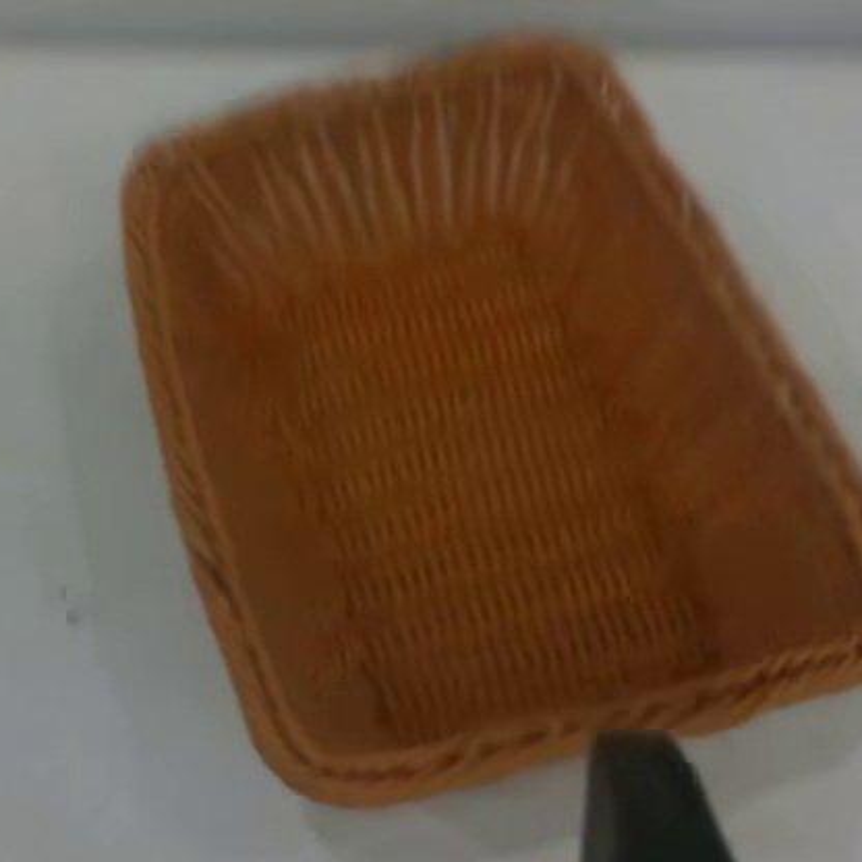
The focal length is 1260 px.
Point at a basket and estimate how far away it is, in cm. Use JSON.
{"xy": [519, 487], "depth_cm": 48.3}
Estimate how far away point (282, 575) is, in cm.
43.8
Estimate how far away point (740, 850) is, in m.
0.414
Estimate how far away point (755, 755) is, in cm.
43.0
